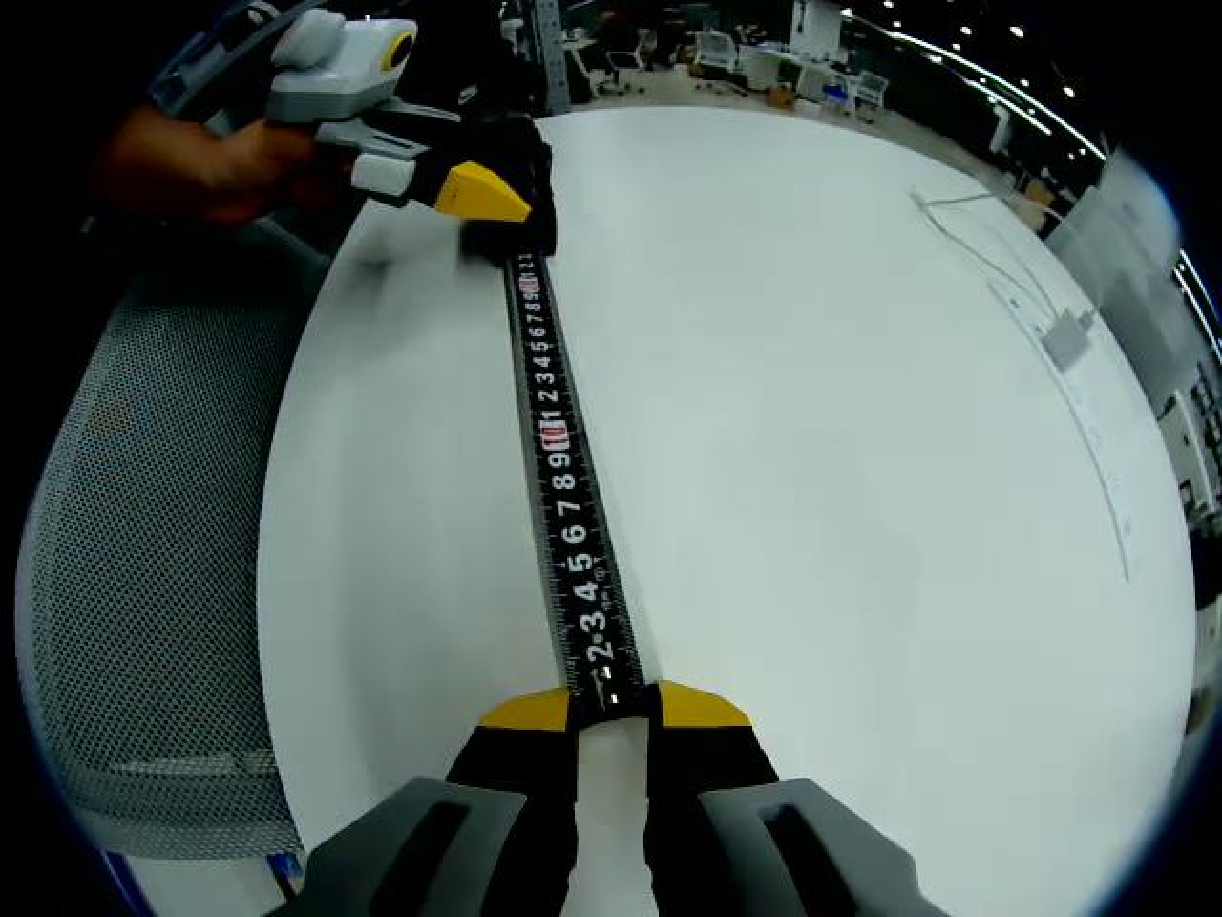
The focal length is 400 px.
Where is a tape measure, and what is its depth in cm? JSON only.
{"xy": [592, 625], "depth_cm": 11.1}
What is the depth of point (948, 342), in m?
0.183
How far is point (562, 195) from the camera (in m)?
0.243
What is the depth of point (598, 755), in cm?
11.3
